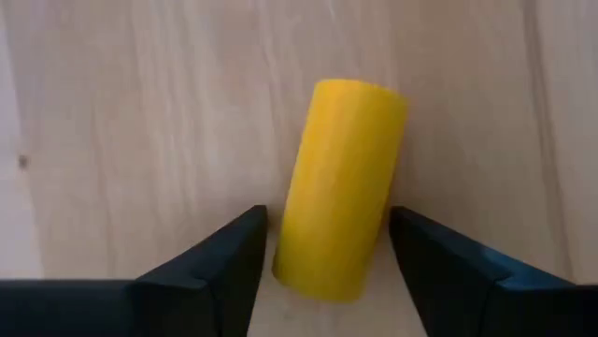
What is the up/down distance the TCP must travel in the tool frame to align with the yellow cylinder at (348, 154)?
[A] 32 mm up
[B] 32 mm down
A
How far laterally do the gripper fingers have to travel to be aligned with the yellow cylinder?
2 mm right.
